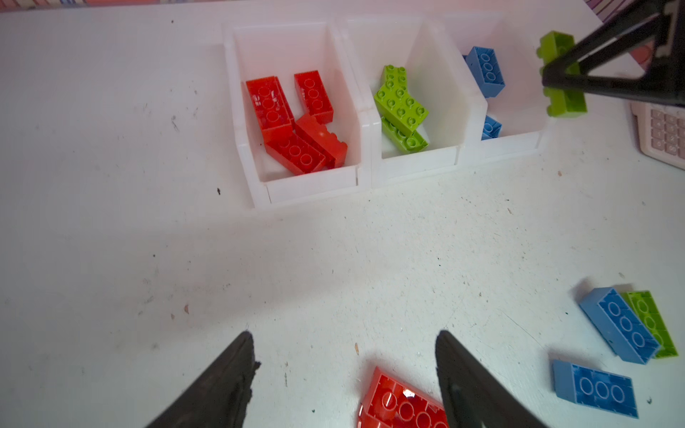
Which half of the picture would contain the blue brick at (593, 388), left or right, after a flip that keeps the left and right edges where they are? Right.
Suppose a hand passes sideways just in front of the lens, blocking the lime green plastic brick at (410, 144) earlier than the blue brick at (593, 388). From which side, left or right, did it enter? Left.
